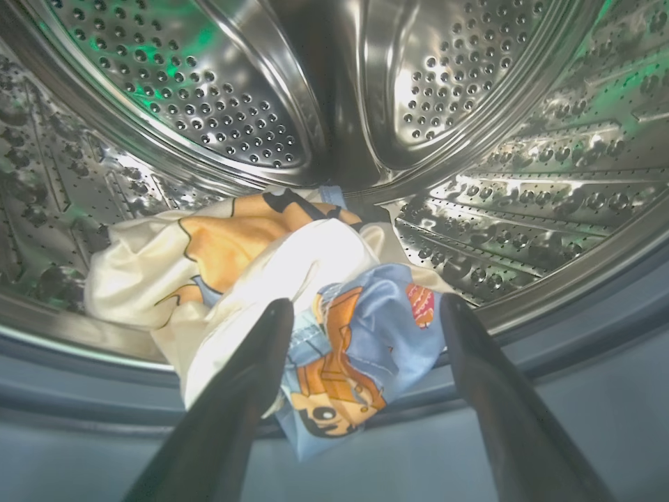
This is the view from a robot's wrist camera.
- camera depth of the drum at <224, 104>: 36.7 centimeters
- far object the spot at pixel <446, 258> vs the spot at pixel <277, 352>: the spot at pixel <446, 258>
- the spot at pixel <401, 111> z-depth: 35.8 centimeters
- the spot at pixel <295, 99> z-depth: 35.2 centimeters
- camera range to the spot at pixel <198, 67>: 34.2 centimeters
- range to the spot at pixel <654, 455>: 9.0 centimeters
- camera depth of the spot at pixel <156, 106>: 36.7 centimeters
